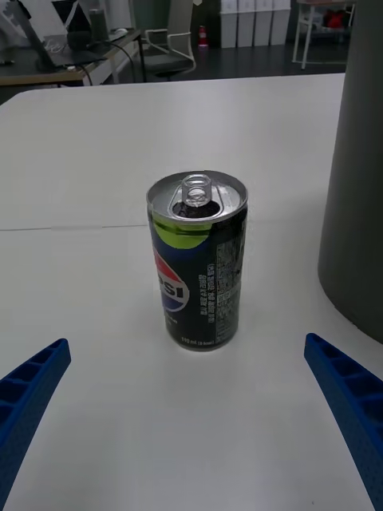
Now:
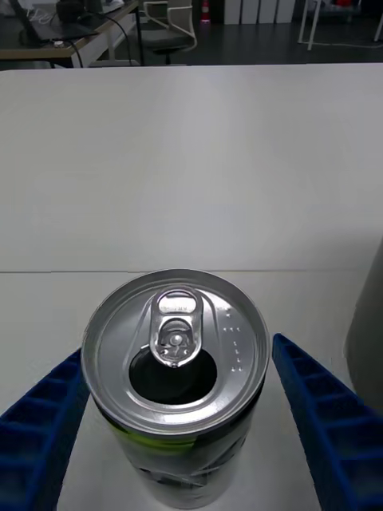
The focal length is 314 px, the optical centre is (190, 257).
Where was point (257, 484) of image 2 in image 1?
[249, 340]
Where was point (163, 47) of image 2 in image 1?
[164, 70]
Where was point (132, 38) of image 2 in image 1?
[136, 63]
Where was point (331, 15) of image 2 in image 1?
[323, 36]
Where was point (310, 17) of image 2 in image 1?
[303, 38]
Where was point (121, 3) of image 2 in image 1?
[125, 32]
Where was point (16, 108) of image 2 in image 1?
[45, 118]
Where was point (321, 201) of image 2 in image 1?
[300, 176]
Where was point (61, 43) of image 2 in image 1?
[74, 68]
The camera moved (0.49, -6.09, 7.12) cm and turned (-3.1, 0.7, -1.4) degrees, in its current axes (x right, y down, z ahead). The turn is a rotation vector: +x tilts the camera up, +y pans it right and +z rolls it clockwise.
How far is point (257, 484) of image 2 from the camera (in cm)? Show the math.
Match in image 1: (249, 340)
Lens distortion: small
Corrected for the turn = (249, 340) rotated by (3.1, -0.7, 1.4) degrees = (243, 323)
Parallax in y = 323 - 484 = -161 px
Pixels from centre = 323 - 257 = 66 px
Depth = (focal length * move down - pixels from centre * move ahead) / parallax = (314 * (-6.09) - 66 * 7.12) / (-161) = (-1912.26 - 469.92) / (-161) = -2382.18 / (-161) = 14.8 cm
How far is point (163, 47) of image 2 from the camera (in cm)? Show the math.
Match in image 1: (164, 70)
Lens distortion: small
Corrected for the turn = (164, 70) rotated by (3.1, -0.7, 1.4) degrees = (164, 45)
Parallax in y = 45 - 47 = -2 px, too small to triangulate
Depth ≈ 269.3 cm
